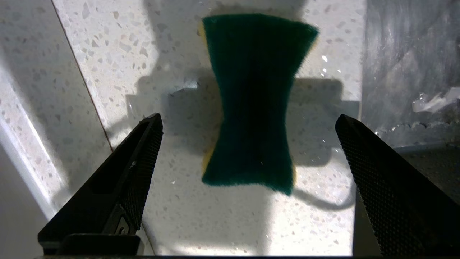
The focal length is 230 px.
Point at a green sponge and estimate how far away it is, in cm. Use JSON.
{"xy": [259, 43], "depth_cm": 12.6}
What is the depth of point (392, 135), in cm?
37.1
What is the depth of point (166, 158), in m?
0.181
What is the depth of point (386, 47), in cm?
33.7
